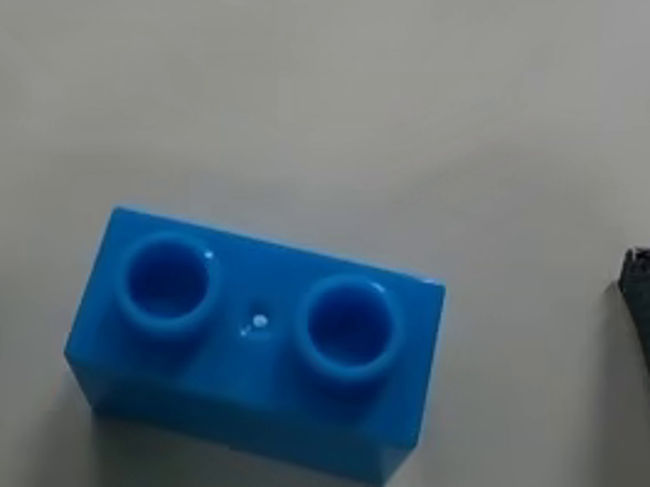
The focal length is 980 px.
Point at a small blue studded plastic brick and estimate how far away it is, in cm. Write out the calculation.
Position in the image: (257, 348)
Opposite edges: (79, 305), (427, 392)
Span in pixels = sqrt((427 - 79)^2 + (392 - 305)^2) = 359 px
True span: about 3.1 cm
Depth = focal length * true span / span in pixels = 980 * 3.1 / 359 = 8.5 cm
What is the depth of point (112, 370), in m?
0.084
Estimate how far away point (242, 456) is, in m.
0.096
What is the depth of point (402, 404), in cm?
8.0
